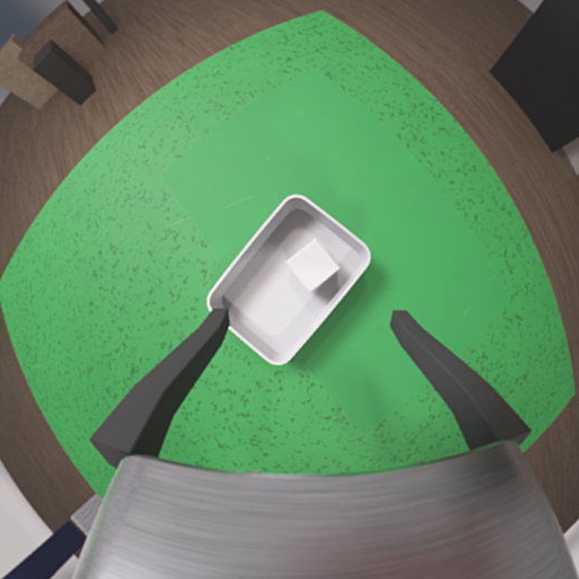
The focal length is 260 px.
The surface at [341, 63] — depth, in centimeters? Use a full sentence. From the viewpoint of this photo, the surface at [341, 63] is 24.0 cm away.
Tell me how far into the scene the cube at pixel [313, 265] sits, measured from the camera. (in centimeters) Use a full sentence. The z-distance from the camera to the cube at pixel [313, 265] is 21.0 cm.
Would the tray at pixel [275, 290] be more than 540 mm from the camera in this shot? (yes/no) No
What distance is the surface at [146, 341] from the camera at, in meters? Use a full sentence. The distance between the lens and the surface at [146, 341] is 0.259 m.
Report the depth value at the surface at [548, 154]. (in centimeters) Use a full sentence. The surface at [548, 154] appears at a camera distance of 93.6 cm.
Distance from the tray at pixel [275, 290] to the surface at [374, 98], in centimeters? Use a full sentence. Going straight from the surface at [374, 98] to the tray at pixel [275, 290] covers 24.7 cm.
